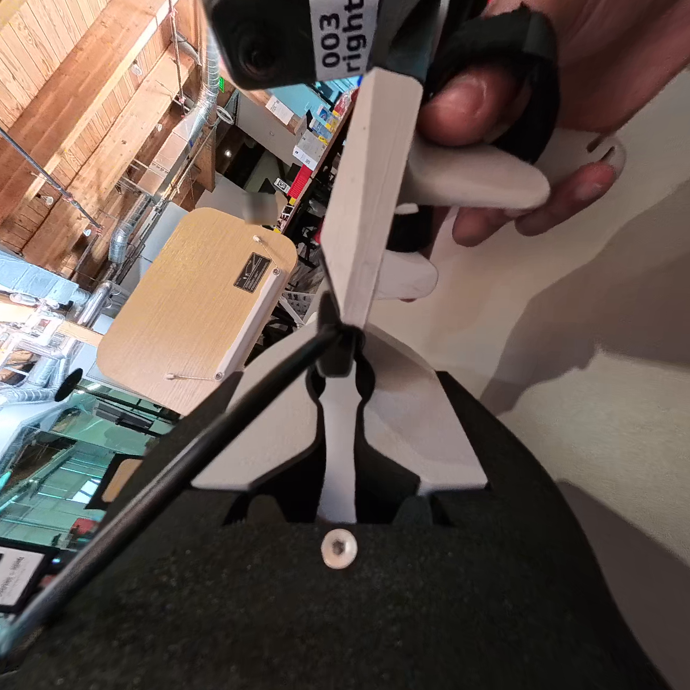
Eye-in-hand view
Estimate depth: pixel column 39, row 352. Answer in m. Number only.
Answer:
4.00
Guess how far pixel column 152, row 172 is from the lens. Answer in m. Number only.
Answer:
4.72
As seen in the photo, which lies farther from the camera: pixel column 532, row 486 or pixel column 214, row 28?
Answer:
pixel column 214, row 28
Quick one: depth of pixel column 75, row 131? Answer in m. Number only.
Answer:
3.21
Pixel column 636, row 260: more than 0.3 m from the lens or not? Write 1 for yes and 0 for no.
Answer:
0
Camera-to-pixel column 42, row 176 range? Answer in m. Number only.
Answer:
3.10
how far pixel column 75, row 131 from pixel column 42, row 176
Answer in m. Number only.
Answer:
0.63
